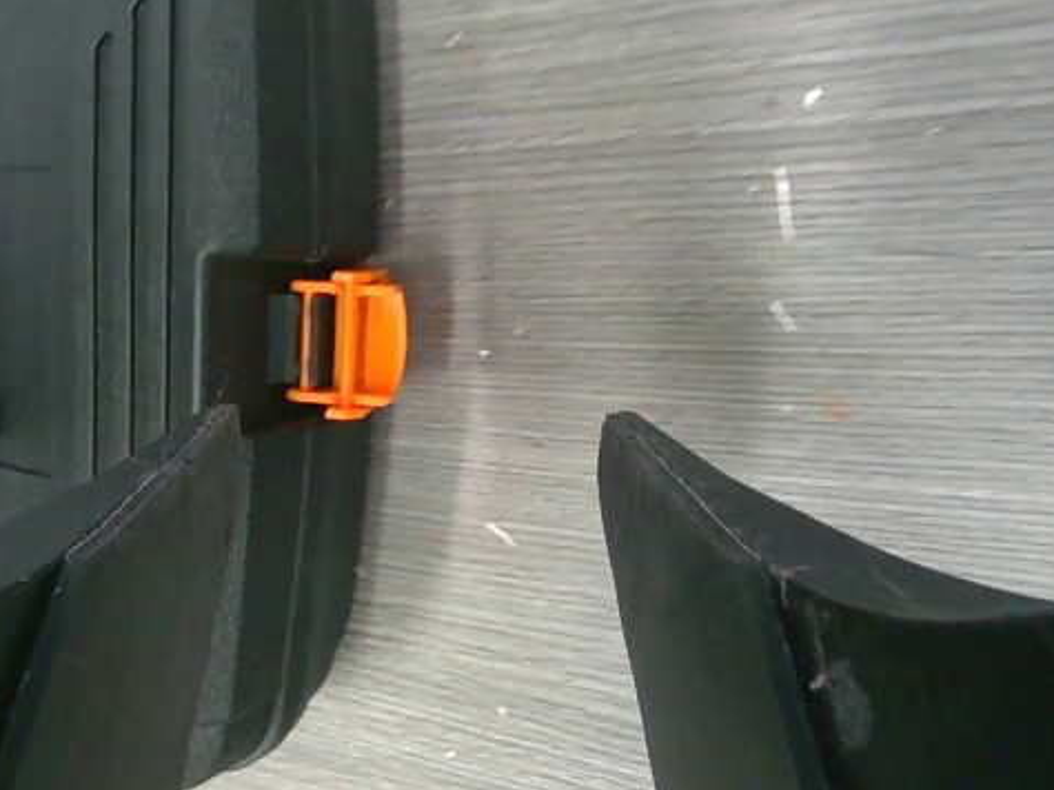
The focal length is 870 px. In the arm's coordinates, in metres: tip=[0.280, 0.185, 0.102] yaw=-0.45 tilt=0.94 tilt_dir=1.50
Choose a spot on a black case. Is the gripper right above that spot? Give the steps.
Black case: pixel (127, 27)
Going straight down, the gripper lands at: (575, 385)
Gap right in the image ≈ -0.086 m
Gap up in the image ≈ 0.086 m
Image right, in the arm's axes = (cos(yaw), sin(yaw)) = (cos(-0.45), sin(-0.45)) = (0.900, -0.435)
Image up, in the arm's axes = (-sin(yaw), cos(yaw)) = (0.435, 0.900)
Move = gap right × image right + gap up × image up = -0.086 × (0.900, -0.435) + 0.086 × (0.435, 0.900) = (-0.040, 0.115) m
New position = tip + move = (0.280, 0.185) + (-0.040, 0.115) = (0.240, 0.300) m
Distance to move = √((-0.040)² + 0.115²) = 0.122 m
Lined up (within 0.02 m)? 0.122 ≥ 0.02, so no
